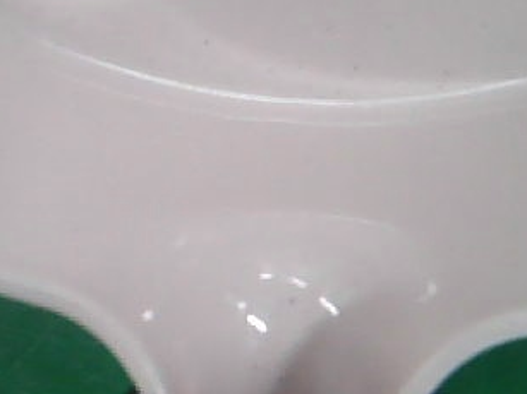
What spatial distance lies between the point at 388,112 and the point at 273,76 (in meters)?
0.024

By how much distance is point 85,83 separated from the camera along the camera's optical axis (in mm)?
161

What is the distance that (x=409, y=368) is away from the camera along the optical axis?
0.097m

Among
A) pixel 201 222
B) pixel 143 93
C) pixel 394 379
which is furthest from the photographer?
pixel 143 93

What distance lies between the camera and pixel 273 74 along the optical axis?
0.160 meters

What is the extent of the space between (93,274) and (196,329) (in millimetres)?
17

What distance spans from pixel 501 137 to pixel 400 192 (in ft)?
0.056

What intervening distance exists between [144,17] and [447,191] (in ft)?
0.245

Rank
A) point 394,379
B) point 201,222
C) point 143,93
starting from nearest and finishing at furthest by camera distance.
point 394,379, point 201,222, point 143,93

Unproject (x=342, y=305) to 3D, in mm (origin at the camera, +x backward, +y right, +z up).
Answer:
(-107, 10, -14)

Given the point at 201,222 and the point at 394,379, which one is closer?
the point at 394,379

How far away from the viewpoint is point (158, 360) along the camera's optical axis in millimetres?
100

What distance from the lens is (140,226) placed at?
118mm

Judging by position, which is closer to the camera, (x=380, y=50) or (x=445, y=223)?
(x=445, y=223)

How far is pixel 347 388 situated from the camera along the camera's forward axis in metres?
0.104

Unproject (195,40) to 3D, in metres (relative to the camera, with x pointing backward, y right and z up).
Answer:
(-0.164, -0.013, 0.030)

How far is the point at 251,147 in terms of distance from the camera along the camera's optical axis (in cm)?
15.2

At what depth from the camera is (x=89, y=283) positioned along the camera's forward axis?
11.0 centimetres

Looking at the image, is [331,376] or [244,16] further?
[244,16]

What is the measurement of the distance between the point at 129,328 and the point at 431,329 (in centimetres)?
3.7

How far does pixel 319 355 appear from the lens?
0.104m

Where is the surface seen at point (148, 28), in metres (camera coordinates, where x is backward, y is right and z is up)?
(-0.164, -0.022, 0.032)
